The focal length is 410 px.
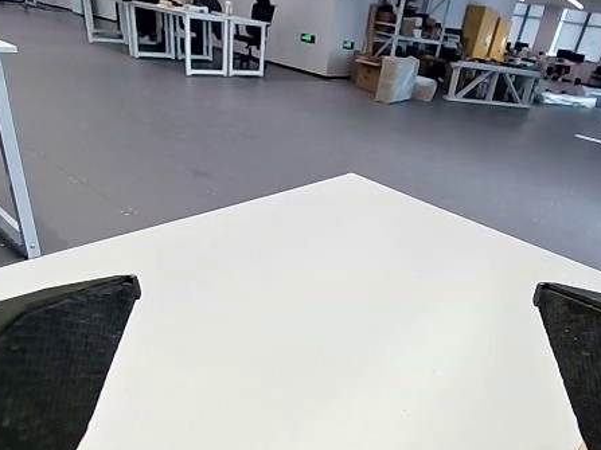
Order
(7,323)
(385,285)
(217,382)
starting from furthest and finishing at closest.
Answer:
1. (385,285)
2. (217,382)
3. (7,323)

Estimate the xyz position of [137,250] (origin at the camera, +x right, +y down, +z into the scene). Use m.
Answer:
(-0.151, 0.025, 0.405)

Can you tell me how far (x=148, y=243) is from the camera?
1.368 ft

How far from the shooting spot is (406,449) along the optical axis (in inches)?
9.15

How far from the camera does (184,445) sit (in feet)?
0.75

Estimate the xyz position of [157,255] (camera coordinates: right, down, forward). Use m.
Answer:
(-0.132, 0.030, 0.401)

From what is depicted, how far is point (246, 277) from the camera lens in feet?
1.25

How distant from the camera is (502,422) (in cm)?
25.4

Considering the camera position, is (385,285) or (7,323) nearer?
(7,323)

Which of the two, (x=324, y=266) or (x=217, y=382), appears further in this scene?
(x=324, y=266)

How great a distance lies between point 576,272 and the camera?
455mm

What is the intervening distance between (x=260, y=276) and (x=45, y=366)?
0.32 metres

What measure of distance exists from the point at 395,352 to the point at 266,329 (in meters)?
0.10

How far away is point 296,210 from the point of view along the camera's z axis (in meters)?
0.53

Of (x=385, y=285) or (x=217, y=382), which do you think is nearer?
(x=217, y=382)

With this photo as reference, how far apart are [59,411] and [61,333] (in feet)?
0.05

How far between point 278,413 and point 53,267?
237mm

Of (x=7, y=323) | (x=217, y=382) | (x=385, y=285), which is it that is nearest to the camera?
(x=7, y=323)

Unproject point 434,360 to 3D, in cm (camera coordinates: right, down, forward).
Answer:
(10.5, 10.7, 30.4)

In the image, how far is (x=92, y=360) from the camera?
8.6 cm

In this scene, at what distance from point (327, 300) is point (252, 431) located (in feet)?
0.48

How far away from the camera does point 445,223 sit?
1.757 ft

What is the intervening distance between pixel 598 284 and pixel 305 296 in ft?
1.13
